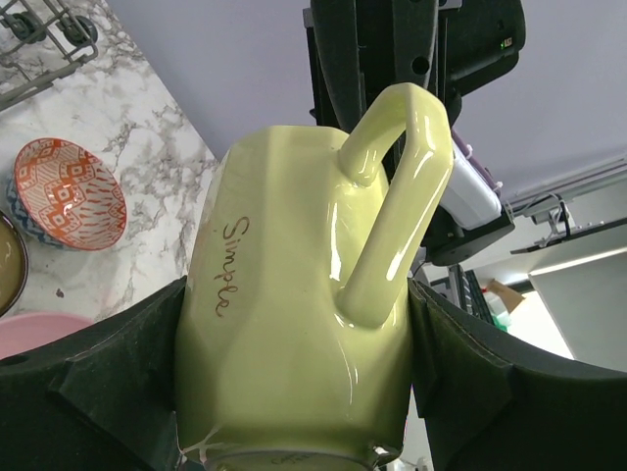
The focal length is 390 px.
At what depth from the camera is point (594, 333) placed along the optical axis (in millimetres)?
2621

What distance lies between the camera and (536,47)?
646 millimetres

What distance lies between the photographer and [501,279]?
10.094 feet

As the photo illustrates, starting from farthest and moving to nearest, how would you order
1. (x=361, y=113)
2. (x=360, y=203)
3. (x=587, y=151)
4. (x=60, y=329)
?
1. (x=587, y=151)
2. (x=60, y=329)
3. (x=361, y=113)
4. (x=360, y=203)

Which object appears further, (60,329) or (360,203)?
(60,329)

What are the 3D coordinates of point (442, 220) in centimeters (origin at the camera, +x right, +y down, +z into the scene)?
(17.5, -2.8, 53.5)

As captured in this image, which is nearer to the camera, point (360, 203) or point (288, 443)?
point (288, 443)

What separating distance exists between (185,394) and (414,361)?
7.3cm

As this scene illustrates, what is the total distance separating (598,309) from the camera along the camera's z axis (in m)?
2.685

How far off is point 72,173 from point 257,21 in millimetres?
425

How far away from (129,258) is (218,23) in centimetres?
44.3

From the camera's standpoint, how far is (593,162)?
30.91 inches

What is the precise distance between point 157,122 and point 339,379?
0.647 metres

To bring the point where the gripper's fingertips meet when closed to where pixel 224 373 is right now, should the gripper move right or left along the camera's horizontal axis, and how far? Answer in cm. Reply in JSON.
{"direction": "left", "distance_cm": 1.8}

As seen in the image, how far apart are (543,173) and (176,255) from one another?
747 millimetres

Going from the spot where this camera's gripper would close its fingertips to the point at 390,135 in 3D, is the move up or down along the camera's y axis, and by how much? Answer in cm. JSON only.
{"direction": "up", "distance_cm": 5.4}

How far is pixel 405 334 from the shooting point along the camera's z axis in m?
0.115

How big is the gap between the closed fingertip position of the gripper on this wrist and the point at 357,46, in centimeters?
11.6

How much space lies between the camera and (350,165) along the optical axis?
0.135 metres

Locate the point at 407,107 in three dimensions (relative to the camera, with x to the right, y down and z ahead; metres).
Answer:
(0.027, -0.039, 0.114)

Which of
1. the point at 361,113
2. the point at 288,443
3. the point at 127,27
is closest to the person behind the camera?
the point at 288,443

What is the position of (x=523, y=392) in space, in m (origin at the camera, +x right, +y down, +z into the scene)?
(0.034, 0.025, 0.062)

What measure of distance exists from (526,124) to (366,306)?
78.5 centimetres

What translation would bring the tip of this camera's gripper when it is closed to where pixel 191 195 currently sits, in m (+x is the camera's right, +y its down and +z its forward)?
(-0.210, -0.096, 0.514)

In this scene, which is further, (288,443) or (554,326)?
(554,326)

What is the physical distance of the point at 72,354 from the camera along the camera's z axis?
0.076 meters

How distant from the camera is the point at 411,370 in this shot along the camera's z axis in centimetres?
12.7
